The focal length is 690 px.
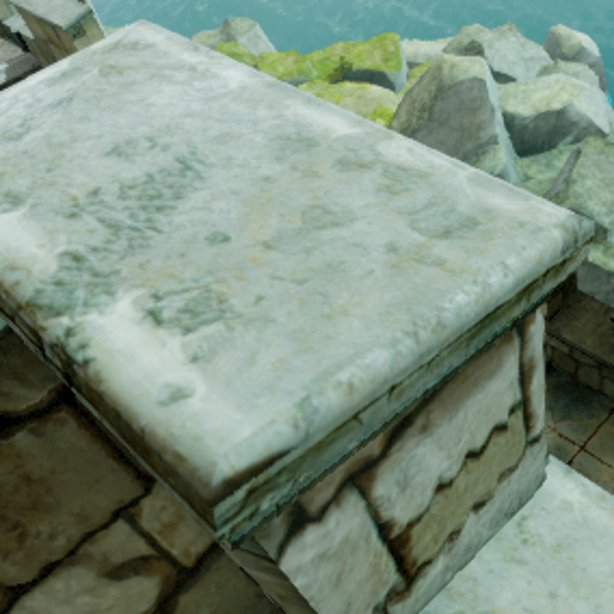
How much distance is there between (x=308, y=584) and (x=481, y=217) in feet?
1.95

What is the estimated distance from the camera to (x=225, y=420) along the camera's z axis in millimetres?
772

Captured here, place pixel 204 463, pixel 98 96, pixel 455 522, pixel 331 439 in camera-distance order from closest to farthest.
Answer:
pixel 204 463 < pixel 331 439 < pixel 455 522 < pixel 98 96

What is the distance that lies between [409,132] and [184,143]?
26.0m

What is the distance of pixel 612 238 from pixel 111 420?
73.0ft

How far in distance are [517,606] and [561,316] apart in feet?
22.4

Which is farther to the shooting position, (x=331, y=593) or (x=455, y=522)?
(x=455, y=522)

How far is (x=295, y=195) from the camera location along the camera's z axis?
3.65 feet

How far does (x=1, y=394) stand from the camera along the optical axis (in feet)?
4.08

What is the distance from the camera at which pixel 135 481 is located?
152cm

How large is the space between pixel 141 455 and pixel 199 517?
0.38 feet

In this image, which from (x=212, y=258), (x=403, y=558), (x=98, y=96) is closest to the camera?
(x=212, y=258)

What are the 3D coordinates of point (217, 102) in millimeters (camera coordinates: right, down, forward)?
(-155, -383, 1401)

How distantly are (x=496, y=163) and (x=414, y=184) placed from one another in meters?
25.9

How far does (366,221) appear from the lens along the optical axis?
103cm

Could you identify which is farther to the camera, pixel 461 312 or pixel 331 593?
pixel 331 593

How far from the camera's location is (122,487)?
4.90 feet

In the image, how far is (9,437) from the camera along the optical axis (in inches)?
51.1

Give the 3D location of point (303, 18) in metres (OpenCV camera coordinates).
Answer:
(0.26, -26.46, 66.88)

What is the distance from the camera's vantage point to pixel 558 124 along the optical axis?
26.4 metres

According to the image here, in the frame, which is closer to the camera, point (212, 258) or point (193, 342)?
point (193, 342)

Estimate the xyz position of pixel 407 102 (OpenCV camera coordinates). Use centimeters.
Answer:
(404, -795, 2726)

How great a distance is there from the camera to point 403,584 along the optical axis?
1.25 metres
